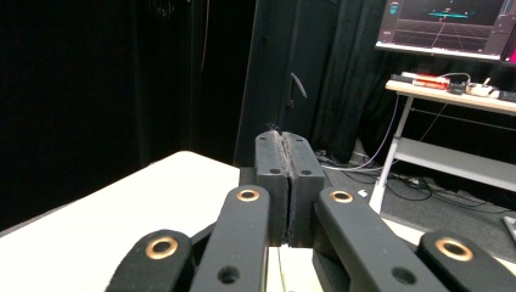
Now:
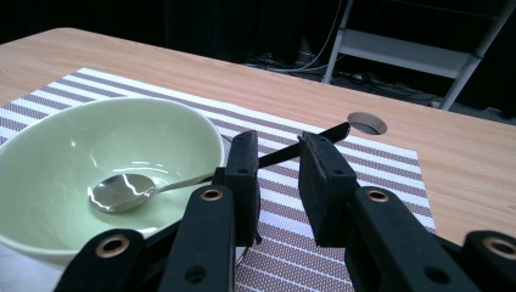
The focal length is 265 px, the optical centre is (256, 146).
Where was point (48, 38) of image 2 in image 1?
[176, 162]
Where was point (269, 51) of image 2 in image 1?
[323, 149]
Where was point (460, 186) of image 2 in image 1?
out of view
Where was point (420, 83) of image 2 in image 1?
[487, 194]
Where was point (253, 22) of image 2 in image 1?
[311, 125]
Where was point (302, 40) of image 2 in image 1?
[356, 142]
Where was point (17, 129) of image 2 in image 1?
hidden
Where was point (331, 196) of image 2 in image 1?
on the gripper
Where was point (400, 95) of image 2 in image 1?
[465, 205]
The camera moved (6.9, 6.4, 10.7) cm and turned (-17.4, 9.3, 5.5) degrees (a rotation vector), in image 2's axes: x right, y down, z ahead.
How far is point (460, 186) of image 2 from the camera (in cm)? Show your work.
In image 1: out of view, so can't triangulate
Depth: about 26.0 cm
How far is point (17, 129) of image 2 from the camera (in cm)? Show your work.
In image 1: hidden, so can't triangulate
Depth: about 26.2 cm
